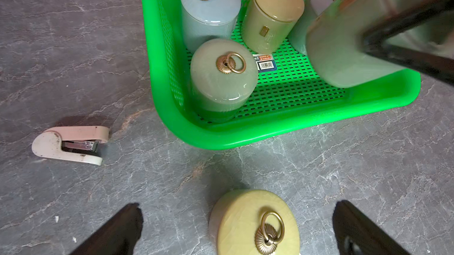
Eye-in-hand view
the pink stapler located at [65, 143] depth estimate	227 mm
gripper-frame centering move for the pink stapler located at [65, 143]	left 194 mm and down 57 mm
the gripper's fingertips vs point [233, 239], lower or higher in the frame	higher
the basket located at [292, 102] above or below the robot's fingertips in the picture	above
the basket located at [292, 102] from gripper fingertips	265 mm
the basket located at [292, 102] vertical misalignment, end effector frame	down 72 mm
